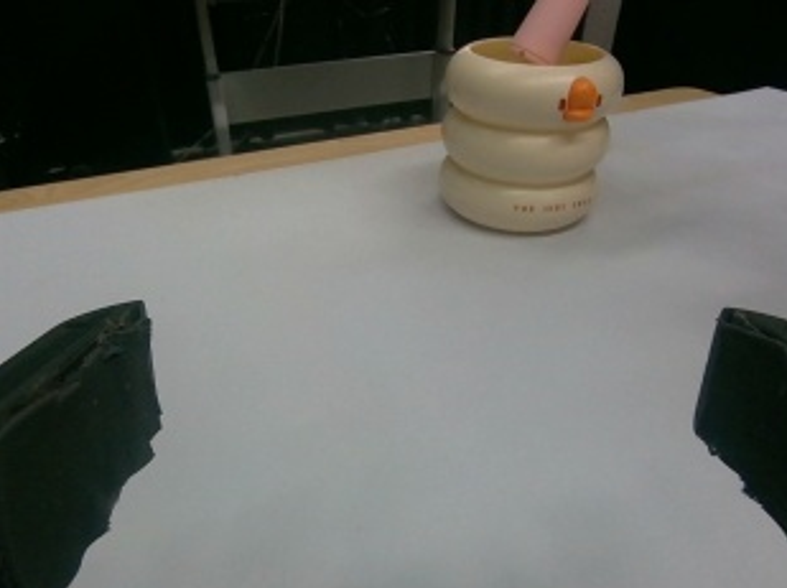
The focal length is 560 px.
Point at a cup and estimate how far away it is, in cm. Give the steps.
Position in the image: (525, 131)
Opposite edges: (524, 229), (535, 64)
Size in the image = √((535 − 524)² + (229 − 64)²) = 165 px
Actual size ≈ 9.2 cm
Depth = focal length × actual size / size in the image = 560 × 9.2 / 165 = 31.2 cm
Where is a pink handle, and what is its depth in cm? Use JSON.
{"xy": [543, 31], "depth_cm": 28.9}
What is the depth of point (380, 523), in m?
0.186
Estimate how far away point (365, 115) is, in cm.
191.7
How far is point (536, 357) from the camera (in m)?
0.253
